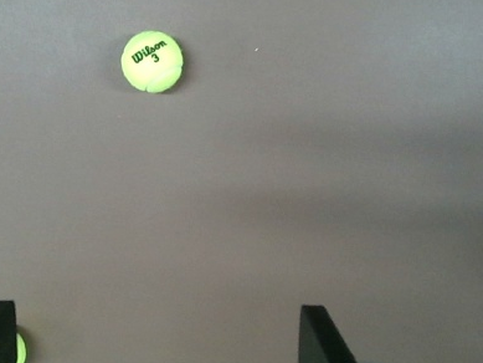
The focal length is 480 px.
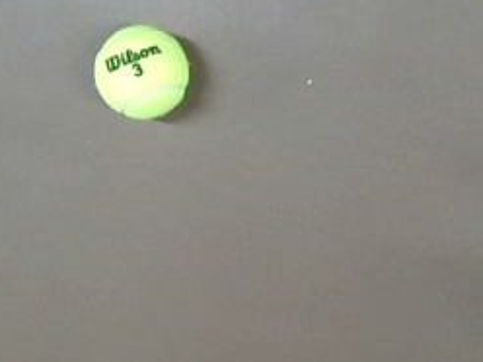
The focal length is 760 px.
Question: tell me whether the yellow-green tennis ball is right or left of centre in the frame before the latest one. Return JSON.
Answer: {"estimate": "left"}

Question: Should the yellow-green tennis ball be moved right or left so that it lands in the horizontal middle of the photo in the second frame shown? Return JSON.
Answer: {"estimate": "right"}

